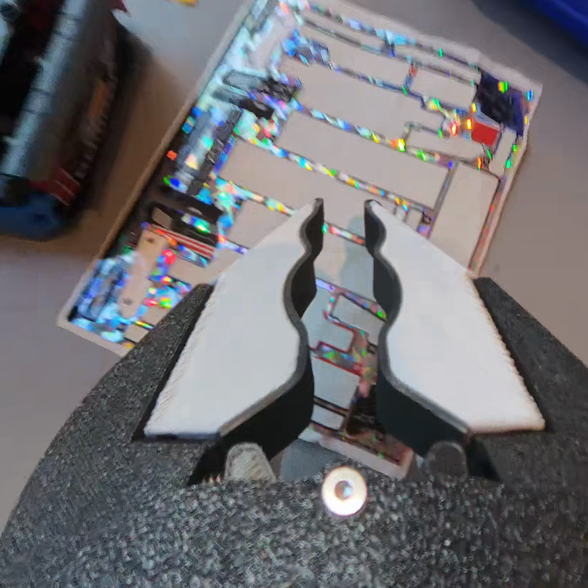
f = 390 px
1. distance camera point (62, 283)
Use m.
about 0.186 m
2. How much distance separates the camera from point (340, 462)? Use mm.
about 167 mm
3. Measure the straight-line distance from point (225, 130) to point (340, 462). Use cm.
about 15.8 cm
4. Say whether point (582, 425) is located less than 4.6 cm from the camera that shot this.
no
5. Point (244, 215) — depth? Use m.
about 0.180 m
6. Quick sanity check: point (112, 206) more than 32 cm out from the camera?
no
